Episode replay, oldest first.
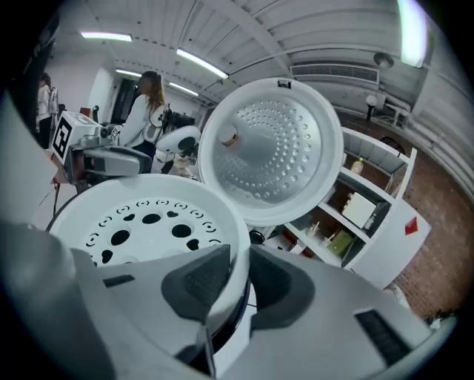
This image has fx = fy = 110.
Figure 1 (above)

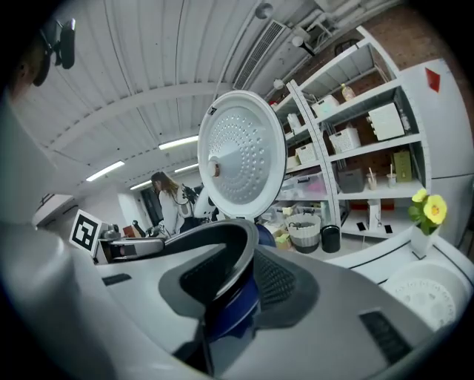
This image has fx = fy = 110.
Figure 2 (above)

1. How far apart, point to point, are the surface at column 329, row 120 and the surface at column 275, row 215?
164.8 centimetres
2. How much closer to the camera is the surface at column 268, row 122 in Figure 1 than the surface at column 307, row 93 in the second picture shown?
88.4 centimetres
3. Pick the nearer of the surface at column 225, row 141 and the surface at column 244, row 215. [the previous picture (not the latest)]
The surface at column 244, row 215
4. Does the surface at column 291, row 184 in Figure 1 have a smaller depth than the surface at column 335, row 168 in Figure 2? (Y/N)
Y
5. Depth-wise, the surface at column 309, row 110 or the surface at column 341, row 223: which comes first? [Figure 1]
The surface at column 309, row 110
